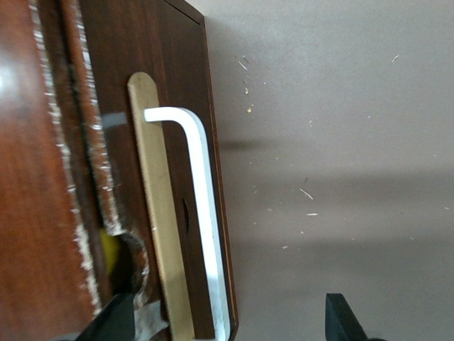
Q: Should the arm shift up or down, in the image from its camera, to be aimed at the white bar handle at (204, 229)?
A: up
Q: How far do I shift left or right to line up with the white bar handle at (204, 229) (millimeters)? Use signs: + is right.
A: -17
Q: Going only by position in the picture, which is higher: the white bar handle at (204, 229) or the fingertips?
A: the white bar handle at (204, 229)
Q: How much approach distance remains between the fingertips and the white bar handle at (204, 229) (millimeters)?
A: 29
